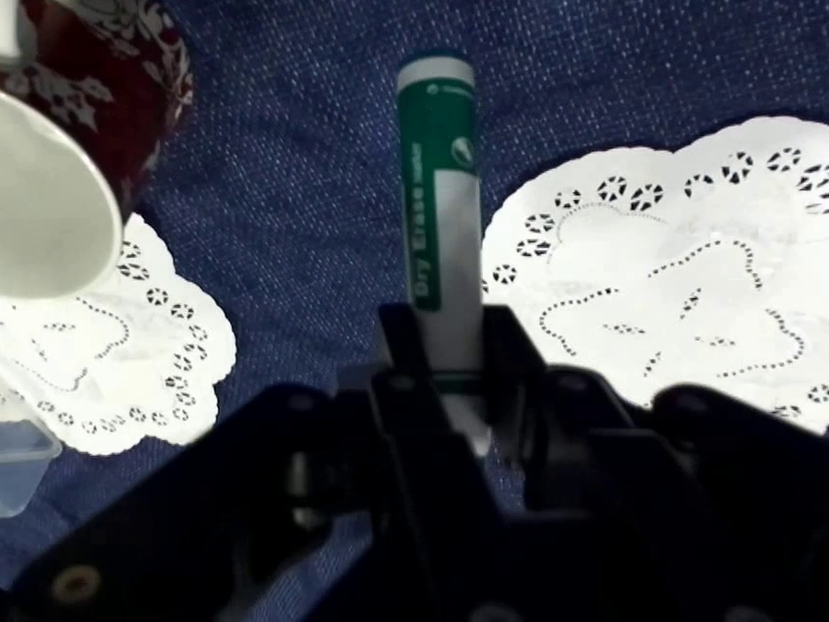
Would the scalloped doily near (716,263) have a smaller row number than the slim green-and-white dry-erase marker near (435,86) in an image array where row 0 is the top?
No.
Would it be a mistake to say the slim green-and-white dry-erase marker near (435,86) is farther from the camera than the scalloped doily near (716,263)?
Yes.
If a vertical crop line were drawn between the slim green-and-white dry-erase marker near (435,86) and the scalloped doily near (716,263), which side, right or left, should you keep to retain the slim green-and-white dry-erase marker near (435,86)?
Left.
Would the slim green-and-white dry-erase marker near (435,86) have to shift left in the image to move horizontally toward the scalloped doily near (716,263)?
No.
In a re-render with exponential distance fog, which would show stronger contrast, the scalloped doily near (716,263) or the slim green-and-white dry-erase marker near (435,86)?
The slim green-and-white dry-erase marker.
